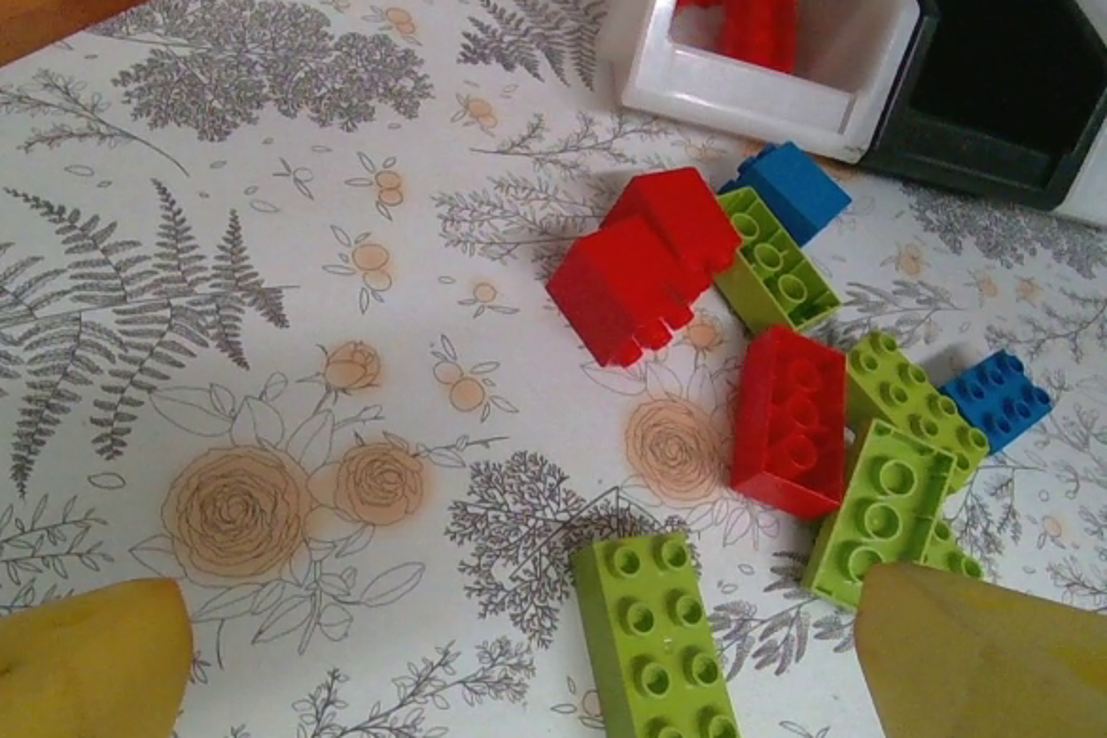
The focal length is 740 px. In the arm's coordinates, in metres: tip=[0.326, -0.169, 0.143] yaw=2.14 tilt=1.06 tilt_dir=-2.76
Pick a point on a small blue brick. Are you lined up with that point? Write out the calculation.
Small blue brick: at (996, 396)
Where the gripper would land if lowered vertically: (373, 716)
Offset right in the image ≈ 0.241 m
Offset up in the image ≈ 0.121 m
Image right, in the arm's axes = (cos(yaw), sin(yaw)) = (cos(2.14), sin(2.14)) = (-0.539, 0.842)
Image up, in the arm's axes = (-sin(yaw), cos(yaw)) = (-0.842, -0.539)
Move = offset right × image right + offset up × image up = 0.241 × (-0.539, 0.842) + 0.121 × (-0.842, -0.539) = (-0.232, 0.138) m
New position = tip + move = (0.326, -0.169) + (-0.232, 0.138) = (0.094, -0.031) m
Length of the move = √((-0.232)² + 0.138²) = 0.270 m
Lined up (within 0.02 m)? 0.270 ≥ 0.02, so no
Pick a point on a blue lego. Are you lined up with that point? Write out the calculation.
Blue lego: at (801, 195)
Where the gripper would land if lowered vertically: (373, 716)
Offset right in the image ≈ 0.154 m
Offset up in the image ≈ 0.193 m
Image right, in the arm's axes = (cos(yaw), sin(yaw)) = (cos(2.14), sin(2.14)) = (-0.539, 0.842)
Image up, in the arm's axes = (-sin(yaw), cos(yaw)) = (-0.842, -0.539)
Move = offset right × image right + offset up × image up = 0.154 × (-0.539, 0.842) + 0.193 × (-0.842, -0.539) = (-0.246, 0.026) m
New position = tip + move = (0.326, -0.169) + (-0.246, 0.026) = (0.080, -0.143) m
Length of the move = √((-0.246)² + 0.026²) = 0.247 m
Lined up (within 0.02 m)? 0.247 ≥ 0.02, so no
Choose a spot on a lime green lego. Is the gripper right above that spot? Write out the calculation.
Lime green lego: at (663, 693)
Where the gripper would land if lowered vertically: (373, 716)
Offset right in the image ≈ 0.074 m
Offset up in the image ≈ 0.005 m
Image right, in the arm's axes = (cos(yaw), sin(yaw)) = (cos(2.14), sin(2.14)) = (-0.539, 0.842)
Image up, in the arm's axes = (-sin(yaw), cos(yaw)) = (-0.842, -0.539)
Move = offset right × image right + offset up × image up = 0.074 × (-0.539, 0.842) + 0.005 × (-0.842, -0.539) = (-0.044, 0.060) m
New position = tip + move = (0.326, -0.169) + (-0.044, 0.060) = (0.282, -0.109) m
Length of the move = √((-0.044)² + 0.060²) = 0.074 m
Lined up (within 0.02 m)? 0.074 ≥ 0.02, so no
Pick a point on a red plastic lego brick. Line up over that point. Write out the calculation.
Red plastic lego brick: at (790, 441)
Where the gripper would land if lowered vertically: (373, 716)
Offset right in the image ≈ 0.134 m
Offset up in the image ≈ 0.087 m
Image right, in the arm's axes = (cos(yaw), sin(yaw)) = (cos(2.14), sin(2.14)) = (-0.539, 0.842)
Image up, in the arm's axes = (-sin(yaw), cos(yaw)) = (-0.842, -0.539)
Move = offset right × image right + offset up × image up = 0.134 × (-0.539, 0.842) + 0.087 × (-0.842, -0.539) = (-0.145, 0.066) m
New position = tip + move = (0.326, -0.169) + (-0.145, 0.066) = (0.181, -0.103) m
Length of the move = √((-0.145)² + 0.066²) = 0.159 m
Lined up before the move (within 0.02 m)? 0.159 ≥ 0.02, so no
